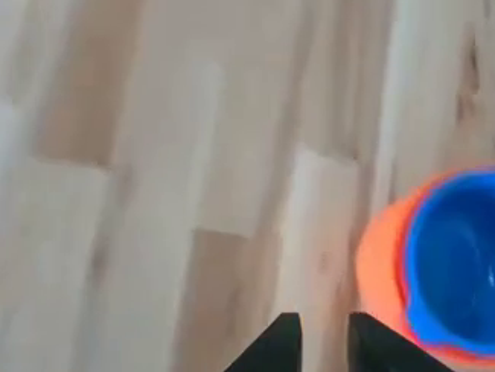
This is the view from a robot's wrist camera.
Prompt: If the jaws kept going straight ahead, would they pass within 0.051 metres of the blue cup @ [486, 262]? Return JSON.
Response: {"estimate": false}

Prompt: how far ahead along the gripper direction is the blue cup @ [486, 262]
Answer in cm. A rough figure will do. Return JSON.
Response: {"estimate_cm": 12}

